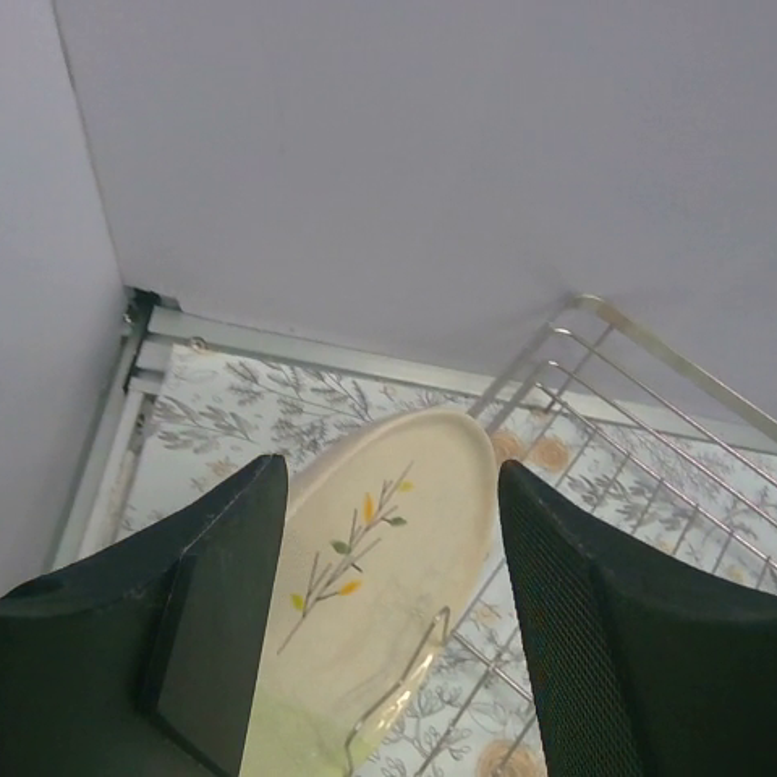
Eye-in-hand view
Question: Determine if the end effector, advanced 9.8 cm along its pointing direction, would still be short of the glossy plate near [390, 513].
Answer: no

